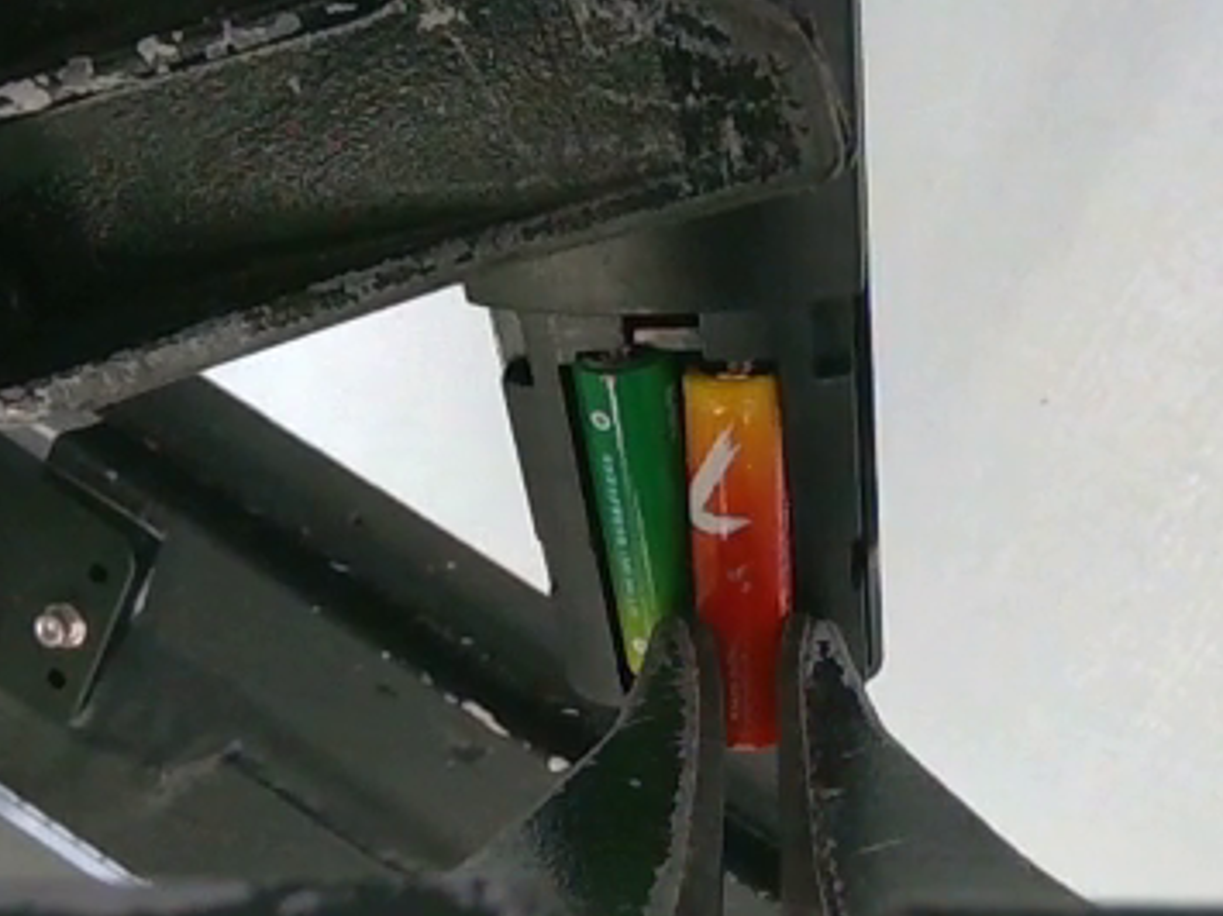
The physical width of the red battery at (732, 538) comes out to 10 mm.
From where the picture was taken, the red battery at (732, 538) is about 140 mm away.
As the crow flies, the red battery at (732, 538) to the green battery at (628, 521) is 11 mm.
